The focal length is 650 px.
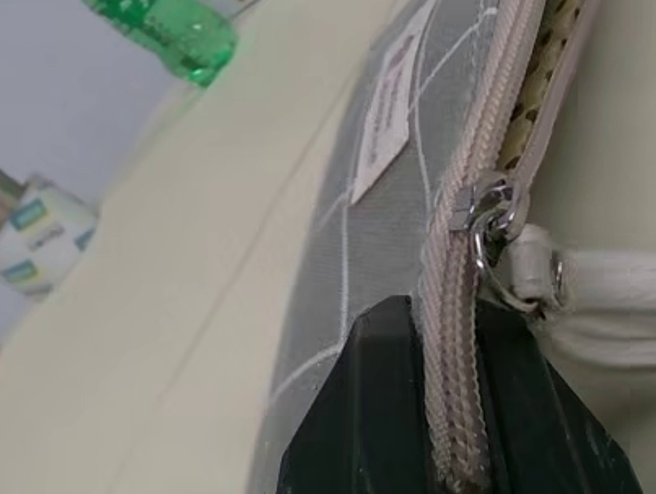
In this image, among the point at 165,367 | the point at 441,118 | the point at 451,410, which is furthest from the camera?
the point at 165,367

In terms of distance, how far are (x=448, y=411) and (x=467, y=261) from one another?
0.78 inches

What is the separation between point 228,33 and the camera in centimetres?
51.5

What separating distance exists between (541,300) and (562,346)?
23 millimetres

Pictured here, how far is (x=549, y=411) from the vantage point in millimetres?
63

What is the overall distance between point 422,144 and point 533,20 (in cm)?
3.6

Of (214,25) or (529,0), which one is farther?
(214,25)

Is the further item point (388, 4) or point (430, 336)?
point (388, 4)

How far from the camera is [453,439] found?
63 millimetres

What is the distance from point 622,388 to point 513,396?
5.2 cm

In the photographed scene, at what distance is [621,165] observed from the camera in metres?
0.137

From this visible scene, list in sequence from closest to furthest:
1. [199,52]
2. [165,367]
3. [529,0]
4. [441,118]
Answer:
[529,0], [441,118], [165,367], [199,52]

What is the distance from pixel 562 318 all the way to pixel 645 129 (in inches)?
2.59

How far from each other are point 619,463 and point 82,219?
527 mm

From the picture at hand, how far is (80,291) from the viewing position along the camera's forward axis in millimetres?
467

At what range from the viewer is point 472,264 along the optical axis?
7.7 centimetres

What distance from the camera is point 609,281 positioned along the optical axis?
9.2 centimetres

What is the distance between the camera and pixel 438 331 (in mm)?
70

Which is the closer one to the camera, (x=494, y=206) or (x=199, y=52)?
(x=494, y=206)

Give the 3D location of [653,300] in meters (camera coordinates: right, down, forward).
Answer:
(0.049, 0.008, 0.094)

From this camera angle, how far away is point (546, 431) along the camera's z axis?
0.062m

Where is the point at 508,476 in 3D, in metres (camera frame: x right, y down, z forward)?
(0.017, 0.022, 0.059)

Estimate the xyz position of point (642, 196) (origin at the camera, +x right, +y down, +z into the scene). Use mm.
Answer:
(64, -10, 127)
